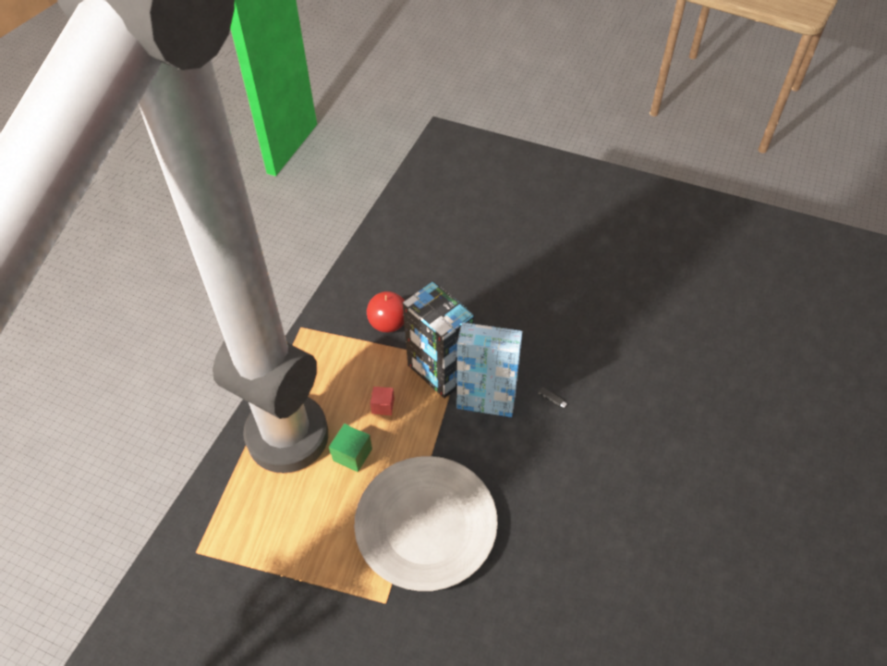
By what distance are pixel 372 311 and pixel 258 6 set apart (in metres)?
1.297

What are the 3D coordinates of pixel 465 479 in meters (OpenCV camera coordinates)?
(0.032, 0.215, 1.173)

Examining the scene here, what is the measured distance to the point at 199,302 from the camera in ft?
7.481

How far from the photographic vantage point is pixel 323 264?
2.362m

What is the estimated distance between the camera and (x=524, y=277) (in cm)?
143.1

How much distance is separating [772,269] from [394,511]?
0.809 m

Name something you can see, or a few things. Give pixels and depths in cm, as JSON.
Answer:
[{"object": "box", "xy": [434, 336], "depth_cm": 116.4}]

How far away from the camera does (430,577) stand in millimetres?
1089

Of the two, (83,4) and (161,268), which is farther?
(161,268)

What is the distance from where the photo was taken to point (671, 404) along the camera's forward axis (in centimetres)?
126.8

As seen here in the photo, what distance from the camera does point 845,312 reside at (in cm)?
137.5

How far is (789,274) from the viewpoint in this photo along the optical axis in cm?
142.8

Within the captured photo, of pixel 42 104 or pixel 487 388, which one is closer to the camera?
pixel 42 104

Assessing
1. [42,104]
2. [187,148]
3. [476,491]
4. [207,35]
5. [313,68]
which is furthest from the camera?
[313,68]

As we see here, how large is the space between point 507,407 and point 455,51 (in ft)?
6.925

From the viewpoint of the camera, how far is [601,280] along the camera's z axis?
142.4 centimetres

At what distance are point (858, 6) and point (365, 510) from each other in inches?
120.80

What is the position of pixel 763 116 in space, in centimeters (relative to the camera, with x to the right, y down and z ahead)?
(110.1, -74.5, 274.7)
